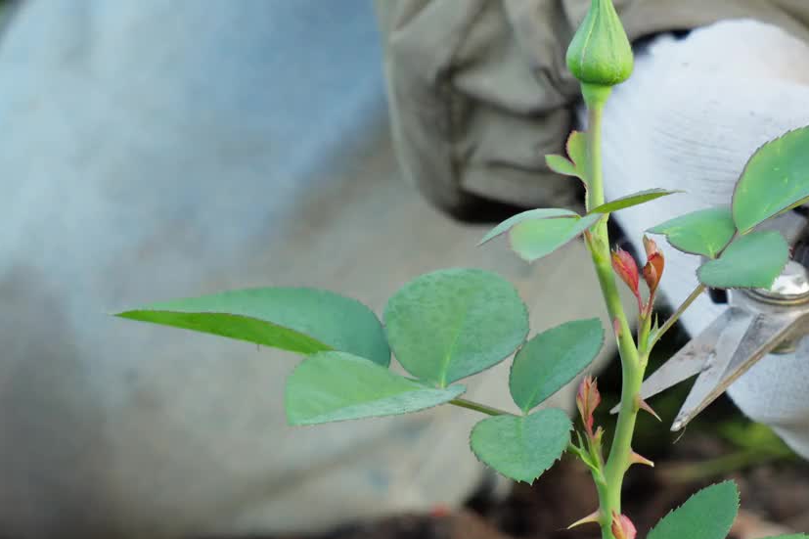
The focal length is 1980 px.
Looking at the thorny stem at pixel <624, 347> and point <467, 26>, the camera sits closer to the thorny stem at pixel <624, 347>.
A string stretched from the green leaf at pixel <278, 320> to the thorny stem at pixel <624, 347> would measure 0.092 meters.
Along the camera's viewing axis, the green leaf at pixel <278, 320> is 0.527 meters out.
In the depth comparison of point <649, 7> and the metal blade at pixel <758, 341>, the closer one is the metal blade at pixel <758, 341>.
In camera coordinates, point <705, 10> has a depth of 0.737 meters.
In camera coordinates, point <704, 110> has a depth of 0.708 meters.
